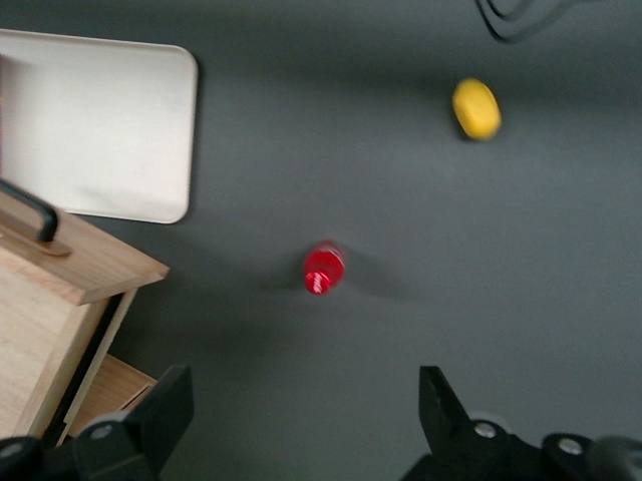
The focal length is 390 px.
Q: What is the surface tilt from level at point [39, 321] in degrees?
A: roughly 5 degrees
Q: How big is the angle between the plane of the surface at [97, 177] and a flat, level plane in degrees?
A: roughly 1 degree
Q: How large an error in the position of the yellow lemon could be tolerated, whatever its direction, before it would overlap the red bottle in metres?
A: roughly 0.240 m
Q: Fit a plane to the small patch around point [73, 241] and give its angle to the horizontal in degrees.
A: roughly 86 degrees
